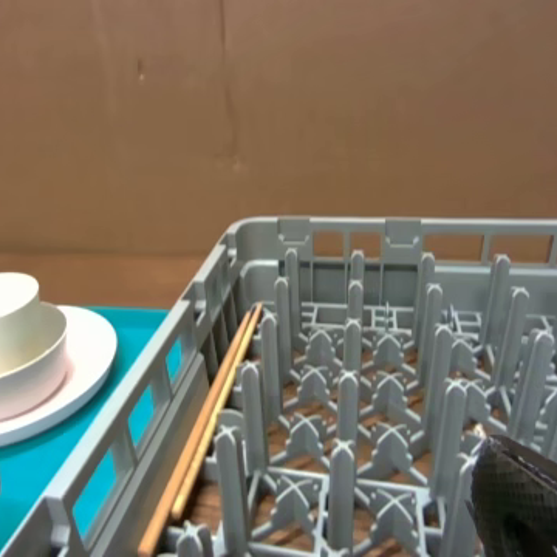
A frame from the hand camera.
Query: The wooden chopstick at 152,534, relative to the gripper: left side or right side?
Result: From what I can see, left.
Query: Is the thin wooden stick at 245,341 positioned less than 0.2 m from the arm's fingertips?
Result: no
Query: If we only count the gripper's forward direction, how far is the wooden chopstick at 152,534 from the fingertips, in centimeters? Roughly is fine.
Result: 11 cm in the pointing direction.
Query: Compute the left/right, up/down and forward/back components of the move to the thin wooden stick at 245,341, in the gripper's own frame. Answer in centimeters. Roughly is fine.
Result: You'd move 1 cm to the right, 15 cm down and 29 cm forward.
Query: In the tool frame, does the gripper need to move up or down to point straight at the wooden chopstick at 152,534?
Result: To aim directly at the wooden chopstick at 152,534, the end effector must shift, in its own frame, down.
